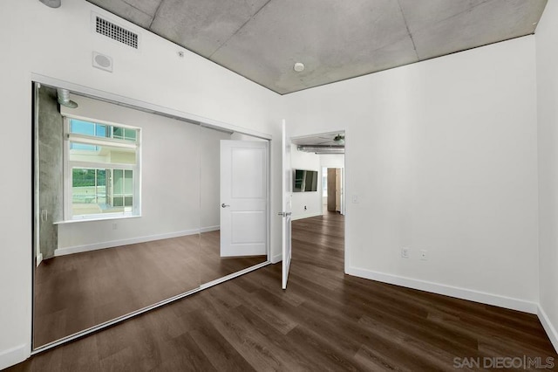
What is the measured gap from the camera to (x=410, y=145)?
280cm

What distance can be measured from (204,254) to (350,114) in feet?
11.0

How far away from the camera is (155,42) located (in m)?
2.27

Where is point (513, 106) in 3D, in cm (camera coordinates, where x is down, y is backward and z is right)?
(-87, -227, 254)

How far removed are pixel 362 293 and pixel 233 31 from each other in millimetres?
3395

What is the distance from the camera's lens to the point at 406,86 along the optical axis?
2.80m

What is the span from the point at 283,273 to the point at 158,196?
2297 mm

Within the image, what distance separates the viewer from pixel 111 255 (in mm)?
2682

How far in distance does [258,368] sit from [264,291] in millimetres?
1144

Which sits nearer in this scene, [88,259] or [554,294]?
[554,294]

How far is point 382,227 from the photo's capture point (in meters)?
2.98

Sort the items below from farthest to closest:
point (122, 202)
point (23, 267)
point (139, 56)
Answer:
point (122, 202), point (139, 56), point (23, 267)

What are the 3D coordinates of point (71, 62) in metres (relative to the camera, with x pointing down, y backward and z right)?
(-1.05, -1.77, -1.76)

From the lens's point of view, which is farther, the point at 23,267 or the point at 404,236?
the point at 404,236

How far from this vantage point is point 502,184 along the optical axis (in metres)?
2.32

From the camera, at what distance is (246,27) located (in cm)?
218

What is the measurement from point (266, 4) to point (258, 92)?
1.59m

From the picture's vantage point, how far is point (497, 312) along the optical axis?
224cm

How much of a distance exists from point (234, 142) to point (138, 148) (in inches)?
57.5

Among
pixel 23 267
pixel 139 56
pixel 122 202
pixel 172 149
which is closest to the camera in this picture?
pixel 23 267

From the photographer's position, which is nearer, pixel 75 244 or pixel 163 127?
pixel 75 244

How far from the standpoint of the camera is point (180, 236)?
3.86 m

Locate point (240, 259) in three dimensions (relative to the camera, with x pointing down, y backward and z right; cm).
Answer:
(129, -367, -68)
